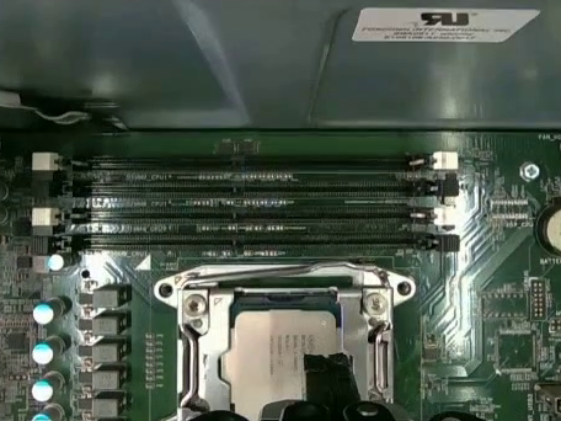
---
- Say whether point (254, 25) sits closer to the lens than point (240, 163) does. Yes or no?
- Yes.
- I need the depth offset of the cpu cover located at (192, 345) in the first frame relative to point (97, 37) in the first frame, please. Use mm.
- 90 mm.
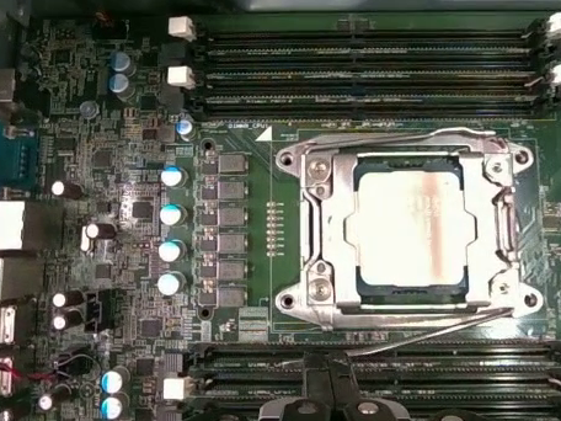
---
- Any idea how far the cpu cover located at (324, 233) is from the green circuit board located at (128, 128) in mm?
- 90 mm.
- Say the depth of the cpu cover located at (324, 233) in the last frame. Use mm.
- 187 mm.
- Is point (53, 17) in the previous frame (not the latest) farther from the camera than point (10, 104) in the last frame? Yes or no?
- No.
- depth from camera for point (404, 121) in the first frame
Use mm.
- 179 mm.
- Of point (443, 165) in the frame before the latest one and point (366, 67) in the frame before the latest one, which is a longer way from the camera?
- Point (443, 165) in the frame before the latest one.
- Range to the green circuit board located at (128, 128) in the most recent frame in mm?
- 200 mm.
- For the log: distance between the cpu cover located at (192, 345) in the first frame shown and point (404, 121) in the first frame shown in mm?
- 117 mm.
